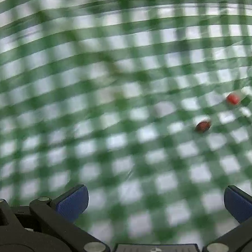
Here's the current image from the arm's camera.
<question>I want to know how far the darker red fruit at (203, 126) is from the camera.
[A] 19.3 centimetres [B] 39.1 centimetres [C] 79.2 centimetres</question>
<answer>B</answer>
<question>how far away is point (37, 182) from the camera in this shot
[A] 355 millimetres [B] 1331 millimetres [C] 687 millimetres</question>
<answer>A</answer>
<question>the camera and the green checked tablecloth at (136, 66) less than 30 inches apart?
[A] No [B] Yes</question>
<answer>B</answer>
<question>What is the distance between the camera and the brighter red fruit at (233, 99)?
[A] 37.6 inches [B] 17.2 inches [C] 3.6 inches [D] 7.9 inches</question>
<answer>B</answer>
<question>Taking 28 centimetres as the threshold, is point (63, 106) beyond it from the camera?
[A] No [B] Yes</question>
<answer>B</answer>
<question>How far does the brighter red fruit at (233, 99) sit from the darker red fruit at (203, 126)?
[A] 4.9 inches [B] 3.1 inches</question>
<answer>A</answer>
